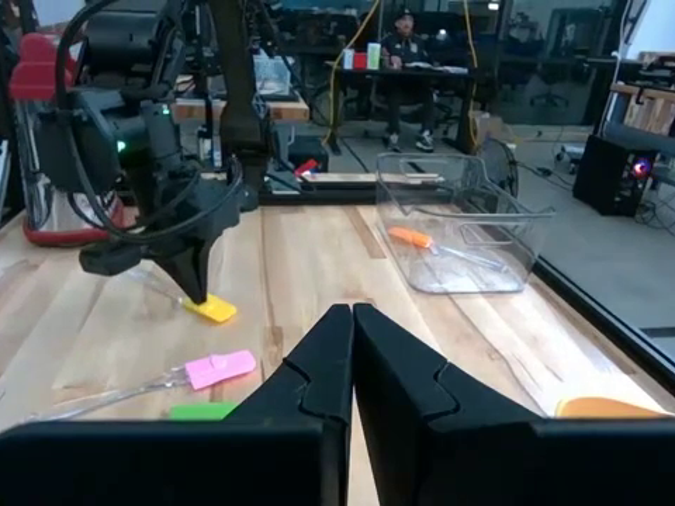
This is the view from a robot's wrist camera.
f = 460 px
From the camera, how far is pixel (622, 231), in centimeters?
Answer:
About 296.4 cm
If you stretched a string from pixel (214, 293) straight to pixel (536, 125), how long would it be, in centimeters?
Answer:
About 443.7 cm
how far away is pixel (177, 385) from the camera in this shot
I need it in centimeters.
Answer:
About 38.3 cm
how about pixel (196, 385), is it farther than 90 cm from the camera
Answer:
No
